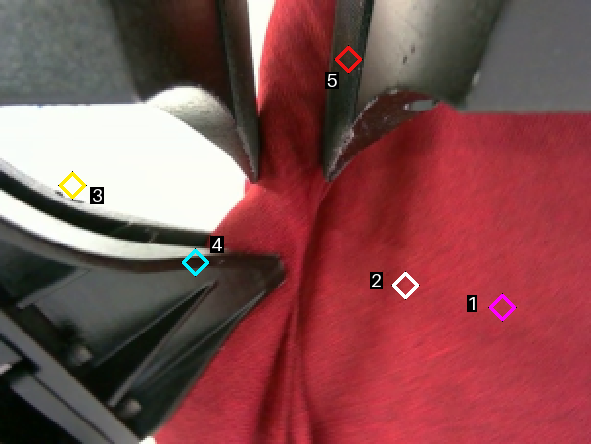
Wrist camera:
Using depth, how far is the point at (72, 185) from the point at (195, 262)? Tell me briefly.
About 8.0in apart.

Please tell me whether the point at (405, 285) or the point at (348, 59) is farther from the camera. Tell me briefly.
The point at (405, 285), I'd say.

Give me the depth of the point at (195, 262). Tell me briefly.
It's about 4.5in away.

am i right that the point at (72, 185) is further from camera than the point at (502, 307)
Yes

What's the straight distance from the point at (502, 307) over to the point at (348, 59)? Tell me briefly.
Approximately 4.1in.

